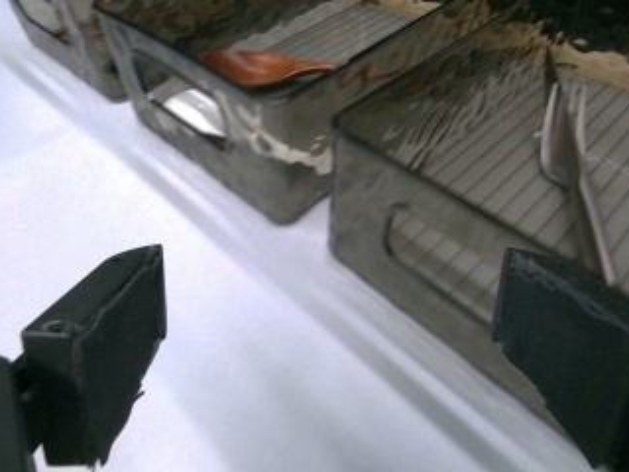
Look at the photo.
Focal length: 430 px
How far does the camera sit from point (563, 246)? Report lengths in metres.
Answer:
It's roughly 0.216 meters from the lens.
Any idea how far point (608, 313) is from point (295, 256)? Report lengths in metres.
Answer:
Close to 0.154 meters.
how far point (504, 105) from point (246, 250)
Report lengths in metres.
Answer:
The distance is about 0.201 meters.
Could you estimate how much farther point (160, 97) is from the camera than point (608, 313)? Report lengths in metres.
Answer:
I'd say 0.187 meters.
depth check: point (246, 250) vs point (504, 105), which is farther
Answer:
That's point (504, 105).
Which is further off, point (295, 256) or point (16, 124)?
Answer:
Probably point (16, 124).
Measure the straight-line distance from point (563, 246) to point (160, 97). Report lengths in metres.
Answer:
Looks like 0.238 meters.
